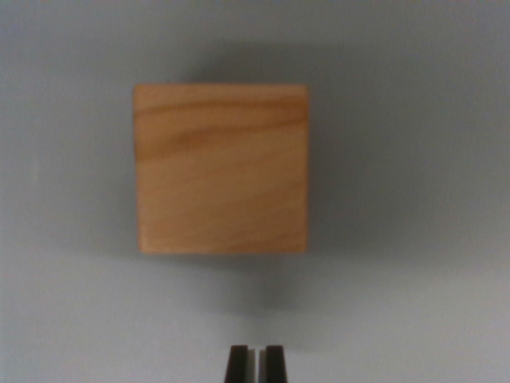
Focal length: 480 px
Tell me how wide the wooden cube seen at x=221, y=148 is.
around 1.7 inches

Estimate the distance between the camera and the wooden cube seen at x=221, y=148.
around 4.9 inches

